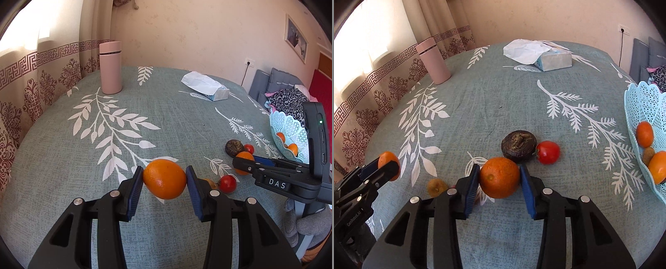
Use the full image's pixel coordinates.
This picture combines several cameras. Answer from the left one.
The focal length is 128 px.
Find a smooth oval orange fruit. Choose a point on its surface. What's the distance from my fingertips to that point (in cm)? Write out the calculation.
Where the fingertips would meet: at (164, 169), depth: about 13.1 cm
Smooth oval orange fruit: at (164, 179), depth: about 10.1 cm
Ahead = object depth - fingertip depth = 10.1 - 13.1 = -3.0 cm
Right of the fingertips: about 0.0 cm
Down from the fingertips: about 0.0 cm
Straight-line distance = sqrt(ahead^2 + right^2 + down^2) = sqrt((-3.0)^2 + 0.0^2 + 0.0^2) = 3.0 cm
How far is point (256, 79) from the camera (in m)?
1.257
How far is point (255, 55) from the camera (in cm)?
105.9
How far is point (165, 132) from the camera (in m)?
0.250
